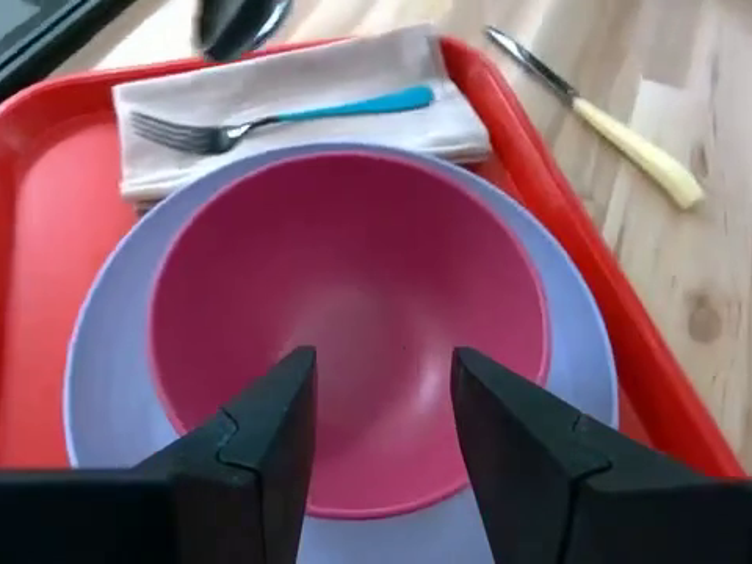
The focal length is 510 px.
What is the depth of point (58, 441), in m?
0.247
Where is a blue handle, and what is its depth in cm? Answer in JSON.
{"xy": [415, 96], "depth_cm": 36.4}
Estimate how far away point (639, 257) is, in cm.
31.4
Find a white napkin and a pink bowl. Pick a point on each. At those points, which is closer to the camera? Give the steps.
White napkin: at (339, 72), depth: about 36.7 cm
Pink bowl: at (347, 257), depth: about 25.0 cm
Depths: 25.0 < 36.7
Closer to the camera: pink bowl
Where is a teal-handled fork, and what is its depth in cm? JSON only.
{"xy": [201, 140], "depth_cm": 33.7}
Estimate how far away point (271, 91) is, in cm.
36.0
